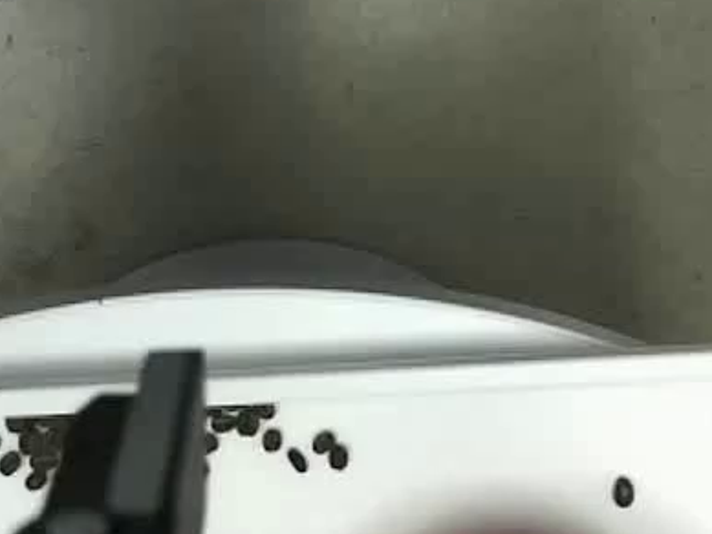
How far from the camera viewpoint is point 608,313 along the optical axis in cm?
132.1

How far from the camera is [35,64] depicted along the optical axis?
1.260 meters

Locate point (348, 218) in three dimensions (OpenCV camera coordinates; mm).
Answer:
(-8, -47, 1297)

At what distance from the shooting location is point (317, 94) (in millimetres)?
1267

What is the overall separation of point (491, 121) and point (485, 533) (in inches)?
29.18

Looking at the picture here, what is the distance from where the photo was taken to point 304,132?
4.190ft

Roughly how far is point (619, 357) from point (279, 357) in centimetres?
13.9

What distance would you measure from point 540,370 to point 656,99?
777 mm

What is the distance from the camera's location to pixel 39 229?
1301 mm

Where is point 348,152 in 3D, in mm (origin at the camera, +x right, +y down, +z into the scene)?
(-8, -110, 1281)

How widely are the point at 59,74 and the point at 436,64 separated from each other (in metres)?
0.357

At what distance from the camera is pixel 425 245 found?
130.4 centimetres

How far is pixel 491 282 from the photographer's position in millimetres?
1312

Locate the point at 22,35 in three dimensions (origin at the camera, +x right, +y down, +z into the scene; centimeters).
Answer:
(-31.5, -21.9, 125.3)

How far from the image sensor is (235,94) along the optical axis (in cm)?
126.8

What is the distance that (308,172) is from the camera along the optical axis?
128.6cm
